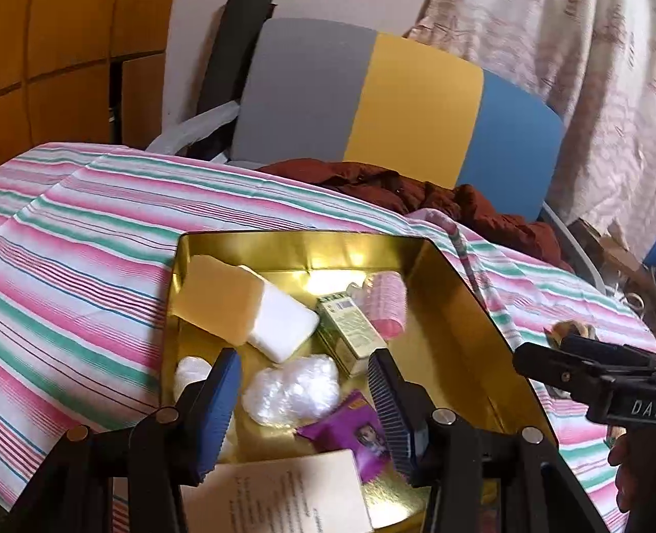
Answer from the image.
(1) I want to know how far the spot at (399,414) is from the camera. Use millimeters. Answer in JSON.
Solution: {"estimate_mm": 84}
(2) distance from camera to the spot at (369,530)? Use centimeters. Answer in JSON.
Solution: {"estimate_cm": 11.4}
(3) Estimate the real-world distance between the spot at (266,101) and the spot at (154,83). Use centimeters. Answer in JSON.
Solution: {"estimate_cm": 61.0}
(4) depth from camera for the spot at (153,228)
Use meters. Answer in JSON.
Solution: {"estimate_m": 0.339}
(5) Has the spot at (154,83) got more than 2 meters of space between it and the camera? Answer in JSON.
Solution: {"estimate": false}
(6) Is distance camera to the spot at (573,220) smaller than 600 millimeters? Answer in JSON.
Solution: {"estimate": false}
